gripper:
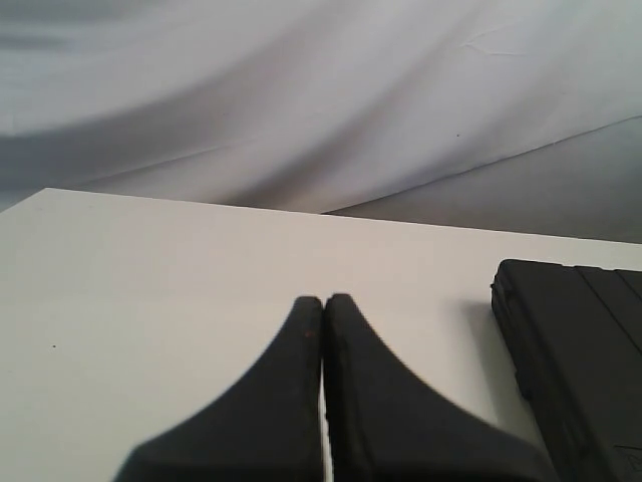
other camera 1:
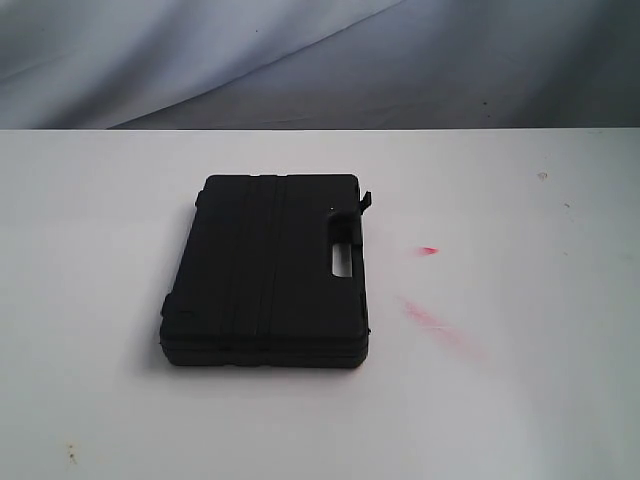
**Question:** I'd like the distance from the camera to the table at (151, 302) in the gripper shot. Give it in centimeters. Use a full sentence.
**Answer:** From the lens, the table at (151, 302) in the gripper shot is about 49.5cm away.

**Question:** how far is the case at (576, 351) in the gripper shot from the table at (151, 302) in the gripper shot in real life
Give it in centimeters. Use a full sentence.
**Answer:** Between the table at (151, 302) in the gripper shot and the case at (576, 351) in the gripper shot, the distance is 37.8cm.

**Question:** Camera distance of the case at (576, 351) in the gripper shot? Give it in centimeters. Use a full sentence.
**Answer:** From where the picture was taken, the case at (576, 351) in the gripper shot is about 35.6cm away.

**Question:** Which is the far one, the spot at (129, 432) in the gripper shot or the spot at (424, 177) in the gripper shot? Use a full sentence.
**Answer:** Of the spot at (129, 432) in the gripper shot and the spot at (424, 177) in the gripper shot, the camera is farther from the spot at (424, 177) in the gripper shot.

